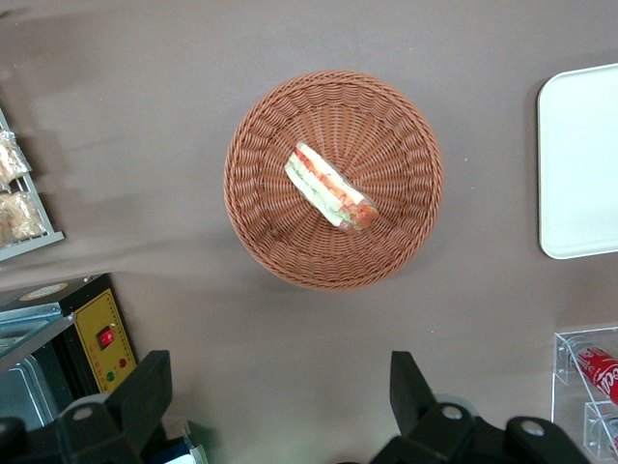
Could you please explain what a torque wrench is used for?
A torque wrench is used to tighten bolts or nuts to a specific torque.
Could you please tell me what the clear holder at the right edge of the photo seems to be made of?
Clear plastic or acrylic
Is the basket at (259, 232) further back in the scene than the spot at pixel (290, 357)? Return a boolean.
False
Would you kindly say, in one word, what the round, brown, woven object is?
Basket
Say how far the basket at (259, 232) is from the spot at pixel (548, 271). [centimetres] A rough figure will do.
About 45 centimetres.
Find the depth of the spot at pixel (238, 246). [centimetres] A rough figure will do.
About 58 centimetres.
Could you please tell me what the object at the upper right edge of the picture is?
A white rectangular tray
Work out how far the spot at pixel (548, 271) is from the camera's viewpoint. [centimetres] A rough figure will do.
About 58 centimetres.
